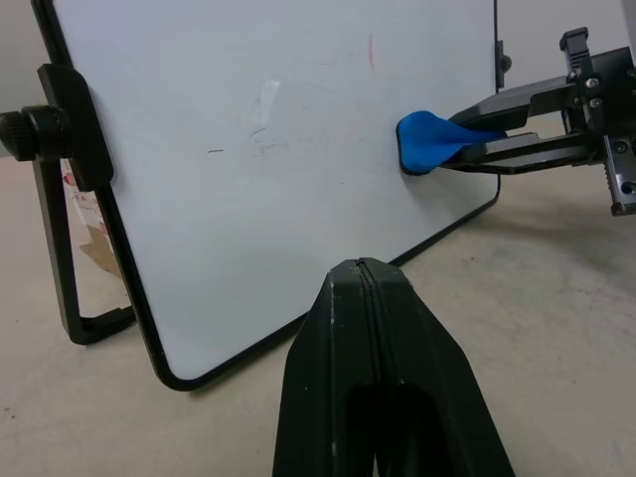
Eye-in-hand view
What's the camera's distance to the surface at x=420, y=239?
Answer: Approximately 9.3 inches
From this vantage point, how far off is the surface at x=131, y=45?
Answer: Approximately 4.7 inches
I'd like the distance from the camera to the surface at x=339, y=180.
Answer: Approximately 7.2 inches
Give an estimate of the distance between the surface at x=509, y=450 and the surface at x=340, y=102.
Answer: Approximately 6.0 inches
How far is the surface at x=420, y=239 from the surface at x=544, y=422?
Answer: Approximately 4.8 inches
